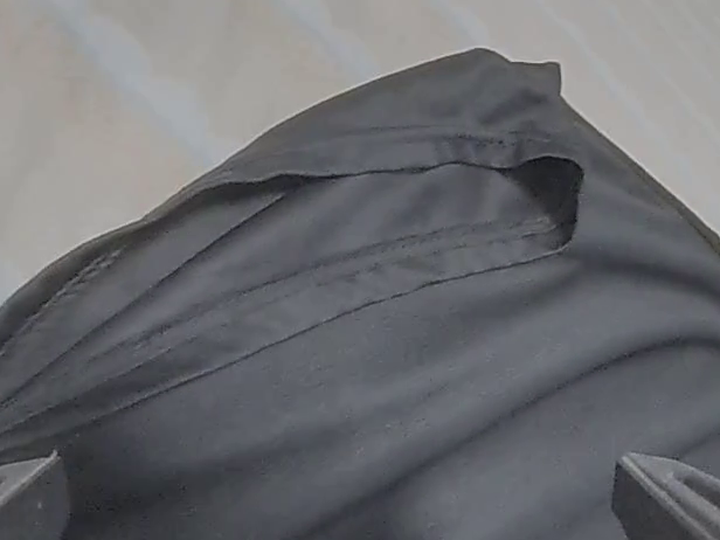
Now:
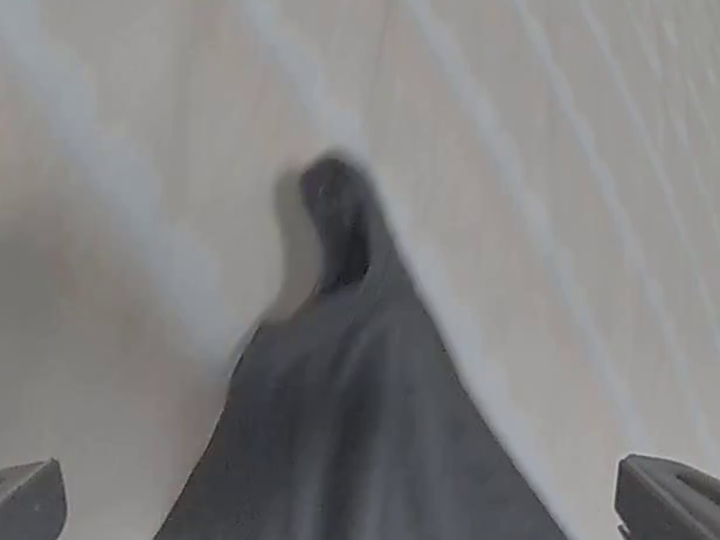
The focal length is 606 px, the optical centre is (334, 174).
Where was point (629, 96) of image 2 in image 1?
out of view
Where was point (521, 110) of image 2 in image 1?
out of view
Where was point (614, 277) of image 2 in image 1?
out of view
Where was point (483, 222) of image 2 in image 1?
out of view
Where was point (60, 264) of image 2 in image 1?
out of view
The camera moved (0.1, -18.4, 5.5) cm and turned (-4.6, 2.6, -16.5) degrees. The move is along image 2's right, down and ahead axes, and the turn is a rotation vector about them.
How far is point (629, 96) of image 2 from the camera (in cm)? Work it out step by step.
Match in image 1: out of view, so can't triangulate
Depth ~ 37.0 cm
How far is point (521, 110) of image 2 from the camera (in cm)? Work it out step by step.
Match in image 1: out of view, so can't triangulate
Depth ~ 27.6 cm
